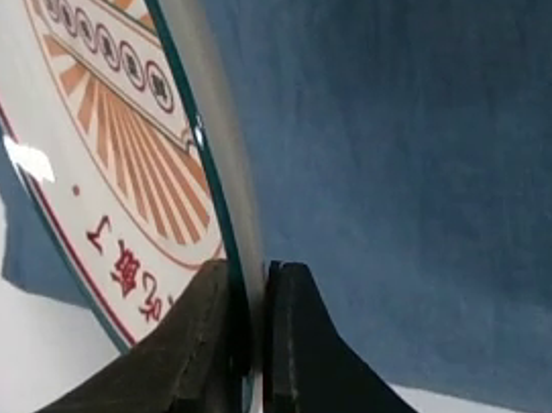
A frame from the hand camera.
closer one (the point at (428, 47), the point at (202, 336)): point at (202, 336)
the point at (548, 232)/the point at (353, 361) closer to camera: point at (353, 361)
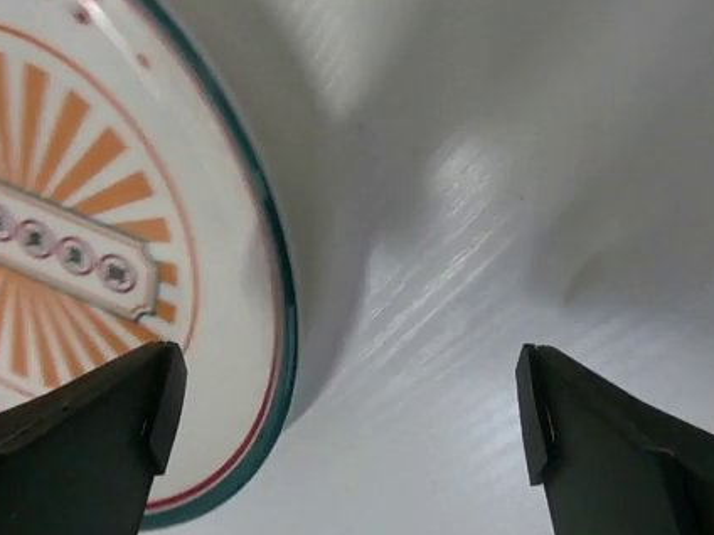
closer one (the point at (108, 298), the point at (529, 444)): point at (529, 444)
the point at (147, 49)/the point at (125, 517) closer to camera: point at (125, 517)
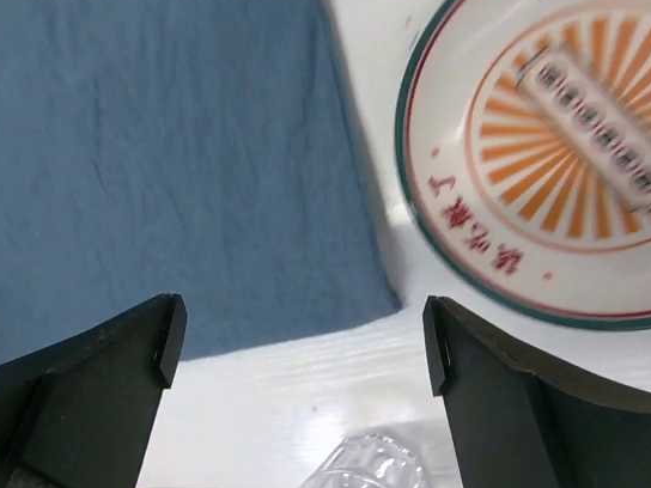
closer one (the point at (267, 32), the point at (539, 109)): point at (539, 109)
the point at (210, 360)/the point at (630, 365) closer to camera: point at (630, 365)
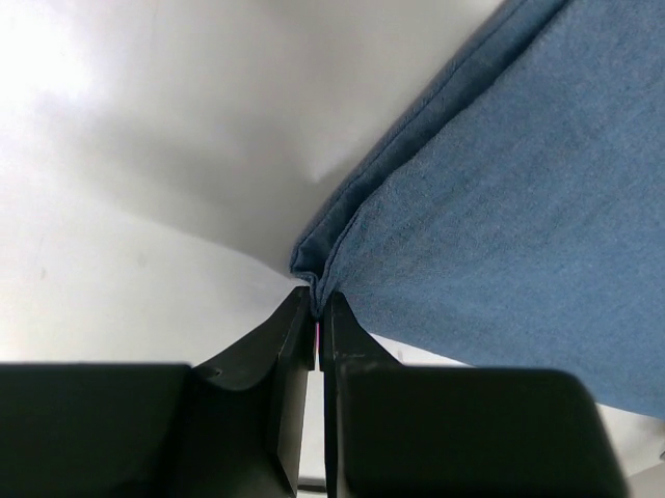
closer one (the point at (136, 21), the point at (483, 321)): point at (136, 21)
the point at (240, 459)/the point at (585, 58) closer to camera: point at (240, 459)
